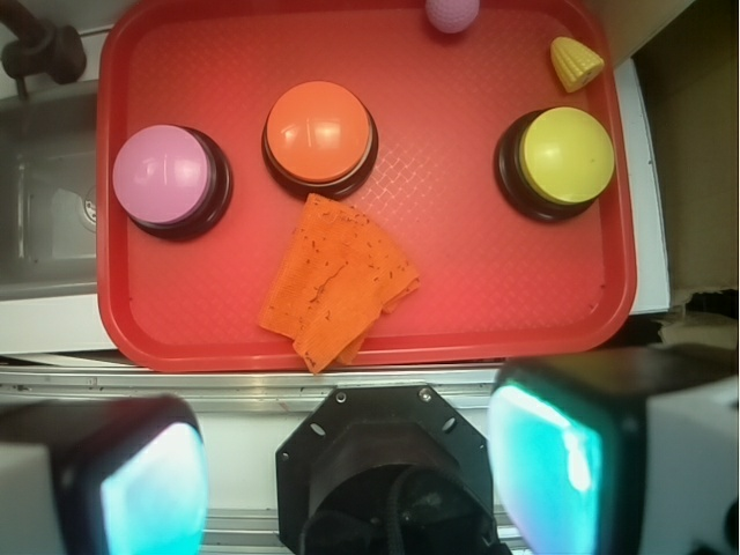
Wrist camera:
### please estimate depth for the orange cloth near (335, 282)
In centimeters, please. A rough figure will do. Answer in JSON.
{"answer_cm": 27}

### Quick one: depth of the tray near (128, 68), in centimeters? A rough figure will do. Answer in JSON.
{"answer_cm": 29}

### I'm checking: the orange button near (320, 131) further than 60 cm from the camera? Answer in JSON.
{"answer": false}

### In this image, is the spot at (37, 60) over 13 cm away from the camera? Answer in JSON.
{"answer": true}

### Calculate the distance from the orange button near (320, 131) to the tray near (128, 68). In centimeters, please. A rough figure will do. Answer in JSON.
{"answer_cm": 18}

